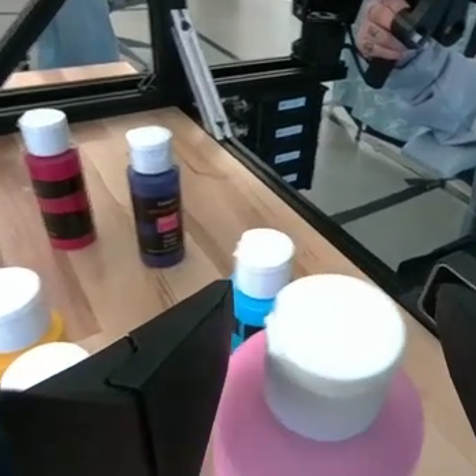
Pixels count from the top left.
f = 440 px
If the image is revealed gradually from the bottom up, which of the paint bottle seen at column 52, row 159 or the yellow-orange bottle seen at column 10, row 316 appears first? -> The yellow-orange bottle.
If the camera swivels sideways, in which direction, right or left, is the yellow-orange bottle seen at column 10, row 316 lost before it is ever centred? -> Right.
